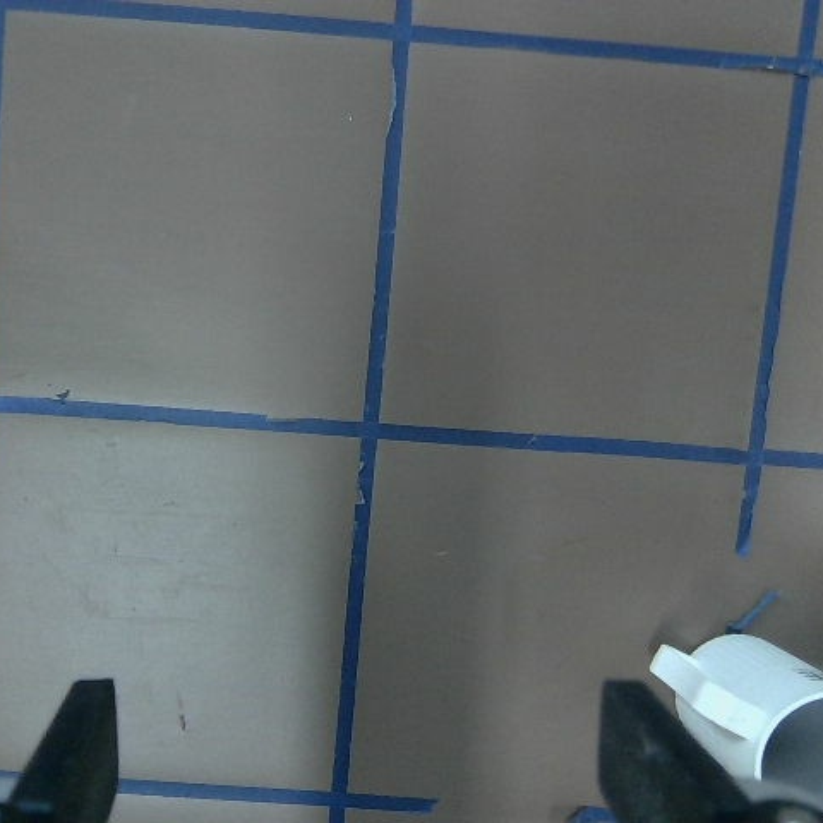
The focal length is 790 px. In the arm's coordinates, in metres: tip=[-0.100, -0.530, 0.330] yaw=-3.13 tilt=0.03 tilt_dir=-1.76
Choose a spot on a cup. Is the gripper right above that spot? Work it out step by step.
Cup: pixel (753, 702)
Going straight down, the gripper lands at: (307, 468)
Error right in the image ≈ 0.239 m
Error up in the image ≈ -0.118 m
Image right, in the arm's axes = (cos(yaw), sin(yaw)) = (cos(-3.13), sin(-3.13)) = (-1.000, -0.012)
Image up, in the arm's axes = (-sin(yaw), cos(yaw)) = (0.012, -1.000)
Move = error right * image right + error up * image up = 0.239 * (-1.000, -0.012) + (-0.118) * (0.012, -1.000) = (-0.240, 0.115) m
New position = tip + move = (-0.100, -0.530) + (-0.240, 0.115) = (-0.340, -0.415) m
Length of the move = sqrt((-0.240)^2 + 0.115^2) = 0.266 m
Lined up (within 0.02 m)? 0.266 >= 0.02, so no
